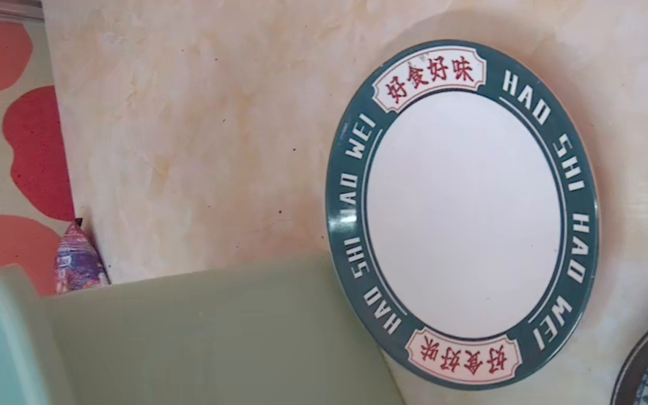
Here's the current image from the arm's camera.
distance from the point at [74, 316] to the point at [354, 42] (metres)? A rough figure will do. Just the number.
=> 0.22
What's the distance from my viewpoint to the point at [221, 50] (metres)? A rough figure will do. Just the number.
=> 0.44
Any idea how far the point at [297, 288] is from the point at [605, 368] (metres)? A rough figure will do. Just the number.
=> 0.19
farther from camera: the point at [297, 288] or the point at [605, 368]?
=> point at [297, 288]
what is distance between the point at [221, 50] and the point at [345, 325]
In metres, please. A rough figure will do. Just the number.
=> 0.25
In this picture, how far from the camera is the point at [345, 325] (metres)? A rough figure will do. Just the number.
=> 0.33
please estimate depth for the point at [74, 316]
In metres, please. A rough figure will do. Just the number.
=> 0.23
i need the depth for the point at [330, 113]
In metres, please. A rough figure will do. Just the number.
=> 0.35
